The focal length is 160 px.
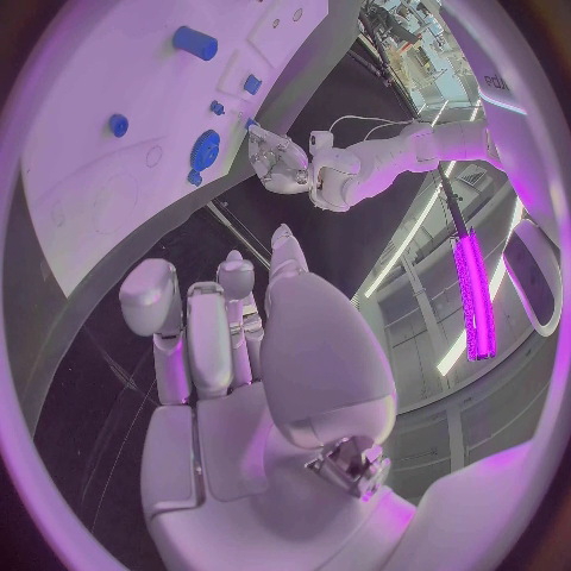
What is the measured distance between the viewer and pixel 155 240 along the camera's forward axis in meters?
0.248

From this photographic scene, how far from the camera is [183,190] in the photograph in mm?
244

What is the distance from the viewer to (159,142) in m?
0.126

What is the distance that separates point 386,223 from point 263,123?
1.266 meters

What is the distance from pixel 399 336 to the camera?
7.721 ft

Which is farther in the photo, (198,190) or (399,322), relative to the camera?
(399,322)

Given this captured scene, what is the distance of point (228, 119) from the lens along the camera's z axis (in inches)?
8.57

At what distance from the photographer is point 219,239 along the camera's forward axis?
0.867 metres

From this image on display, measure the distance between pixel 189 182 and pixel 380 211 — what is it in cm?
137.8

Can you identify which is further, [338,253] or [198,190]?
[338,253]

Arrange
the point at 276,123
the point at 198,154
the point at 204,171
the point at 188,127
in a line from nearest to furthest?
the point at 188,127 < the point at 198,154 < the point at 204,171 < the point at 276,123

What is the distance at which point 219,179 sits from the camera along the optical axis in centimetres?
36.4

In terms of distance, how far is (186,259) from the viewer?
71.5 cm

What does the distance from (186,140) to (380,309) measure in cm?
337.9

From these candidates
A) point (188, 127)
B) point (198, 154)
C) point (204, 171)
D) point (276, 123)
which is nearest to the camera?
point (188, 127)

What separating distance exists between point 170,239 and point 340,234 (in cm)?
115.3

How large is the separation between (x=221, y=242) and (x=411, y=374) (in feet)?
10.009

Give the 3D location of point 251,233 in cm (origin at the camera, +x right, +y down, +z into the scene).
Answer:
(-19.0, -27.5, 104.2)

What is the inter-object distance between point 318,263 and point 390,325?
222.0 centimetres

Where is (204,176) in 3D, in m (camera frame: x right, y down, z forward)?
(-0.158, -0.181, 0.283)

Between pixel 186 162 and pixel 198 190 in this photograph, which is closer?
pixel 186 162

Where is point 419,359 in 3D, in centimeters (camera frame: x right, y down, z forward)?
(231.2, 99.6, 194.8)

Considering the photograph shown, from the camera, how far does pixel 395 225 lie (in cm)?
116.6
